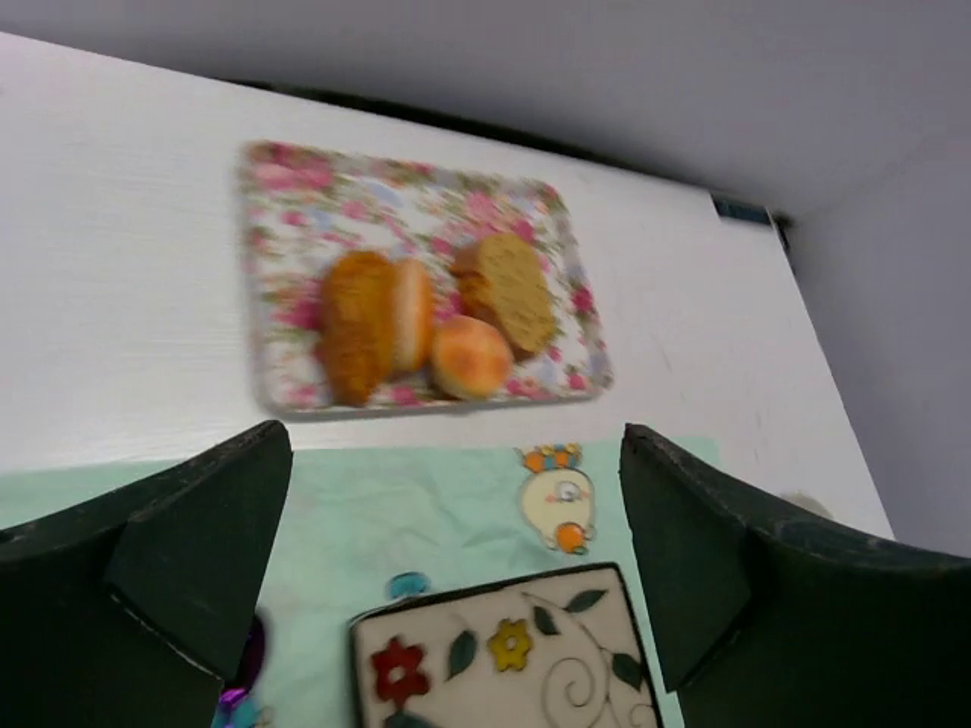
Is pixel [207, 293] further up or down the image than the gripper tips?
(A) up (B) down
A
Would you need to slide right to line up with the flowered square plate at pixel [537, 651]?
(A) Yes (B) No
A
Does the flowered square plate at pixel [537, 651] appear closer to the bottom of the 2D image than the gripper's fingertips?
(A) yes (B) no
A
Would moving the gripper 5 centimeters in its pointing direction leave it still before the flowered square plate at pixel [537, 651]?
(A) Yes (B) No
B
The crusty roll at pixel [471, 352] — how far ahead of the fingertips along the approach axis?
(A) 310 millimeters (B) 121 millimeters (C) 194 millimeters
C
